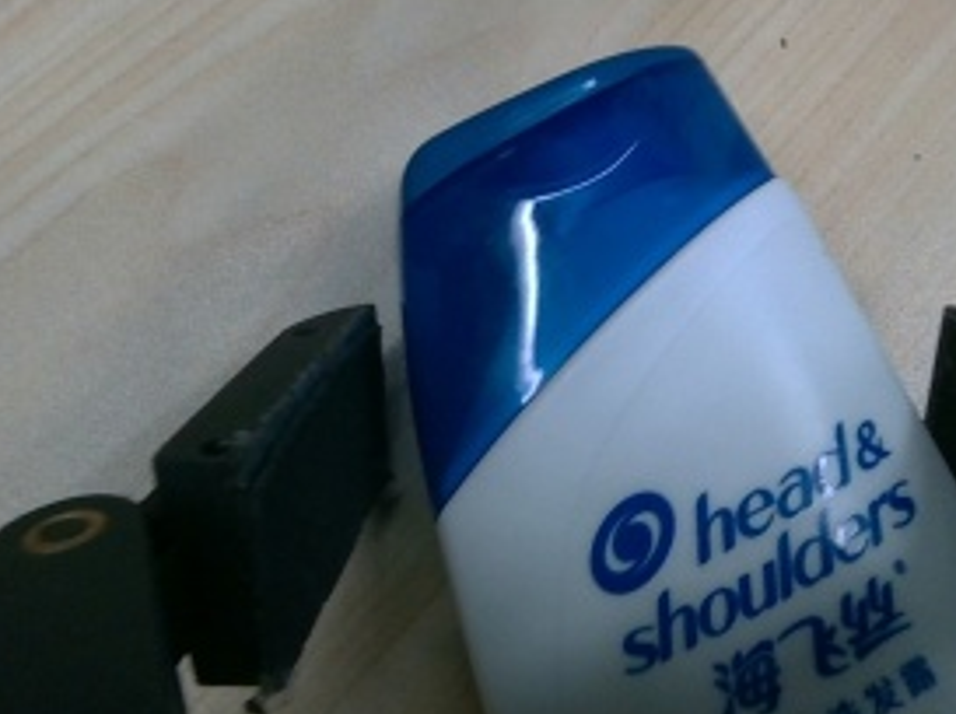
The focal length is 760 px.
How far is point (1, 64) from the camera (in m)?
0.109
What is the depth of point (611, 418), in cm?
7.4
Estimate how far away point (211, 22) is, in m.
0.114
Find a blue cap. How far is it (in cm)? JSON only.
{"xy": [565, 232], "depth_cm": 7.8}
